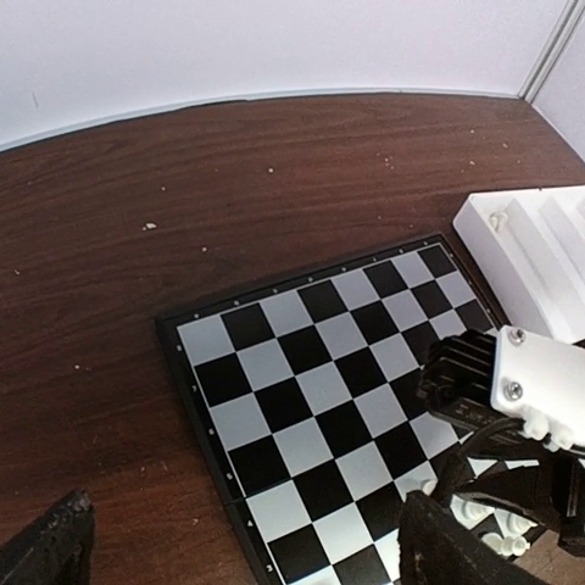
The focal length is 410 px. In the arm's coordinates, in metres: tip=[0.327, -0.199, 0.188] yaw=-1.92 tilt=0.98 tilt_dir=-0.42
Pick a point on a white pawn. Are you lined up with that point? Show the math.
White pawn: pixel (516, 545)
Going straight down, the gripper lands at: (221, 525)
Gap right in the image: about 0.185 m
Gap up in the image: about -0.034 m
Image right, in the arm's axes = (cos(yaw), sin(yaw)) = (cos(-1.92), sin(-1.92)) = (-0.342, -0.940)
Image up, in the arm's axes = (-sin(yaw), cos(yaw)) = (0.940, -0.342)
Move = gap right * image right + gap up * image up = 0.185 * (-0.342, -0.940) + (-0.034) * (0.940, -0.342) = (-0.095, -0.162) m
Target = tip + move = (0.327, -0.199) + (-0.095, -0.162) = (0.232, -0.361) m
Length of the move = sqrt((-0.095)^2 + (-0.162)^2) = 0.188 m
Lined up (within 0.02 m)? 0.188 >= 0.02, so no
